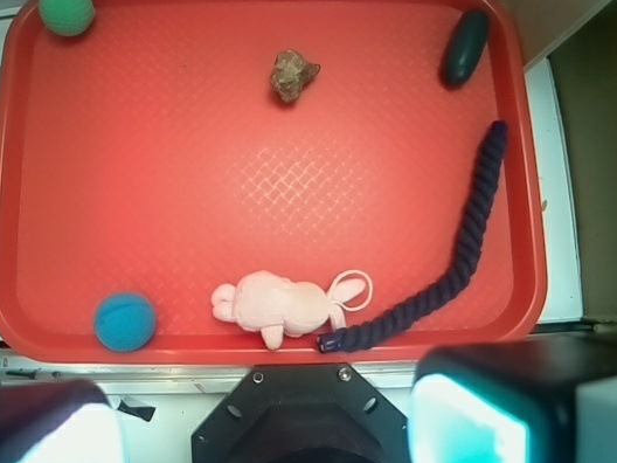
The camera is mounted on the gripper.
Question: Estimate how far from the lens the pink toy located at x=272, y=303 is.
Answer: Roughly 25.0 centimetres.

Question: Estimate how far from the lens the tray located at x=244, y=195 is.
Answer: Roughly 28.4 centimetres.

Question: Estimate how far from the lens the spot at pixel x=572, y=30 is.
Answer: Roughly 27.1 centimetres.

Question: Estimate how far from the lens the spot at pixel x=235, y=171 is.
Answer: Roughly 28.5 centimetres.

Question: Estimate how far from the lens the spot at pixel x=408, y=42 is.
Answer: Roughly 31.7 centimetres.

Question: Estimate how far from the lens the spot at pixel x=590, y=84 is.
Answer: Roughly 30.2 centimetres.

